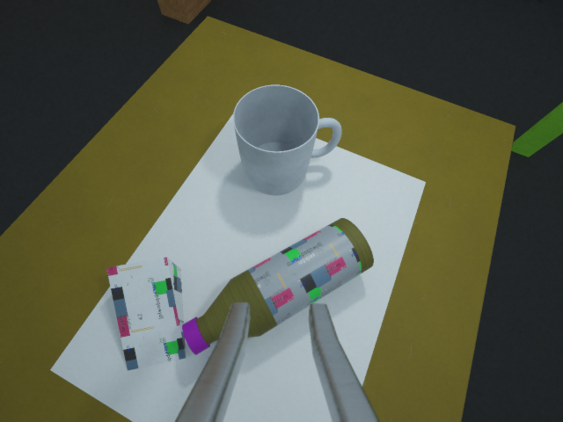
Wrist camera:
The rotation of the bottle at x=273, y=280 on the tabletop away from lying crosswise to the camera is 30°.
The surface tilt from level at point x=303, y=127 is 89°.
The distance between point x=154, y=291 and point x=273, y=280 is 11.8 centimetres.
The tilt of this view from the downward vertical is 24°.
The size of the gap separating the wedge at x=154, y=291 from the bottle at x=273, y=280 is 1.1 centimetres.
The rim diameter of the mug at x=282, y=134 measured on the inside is 8.5 centimetres.
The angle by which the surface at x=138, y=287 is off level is 27°.
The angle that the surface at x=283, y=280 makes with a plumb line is 89°.
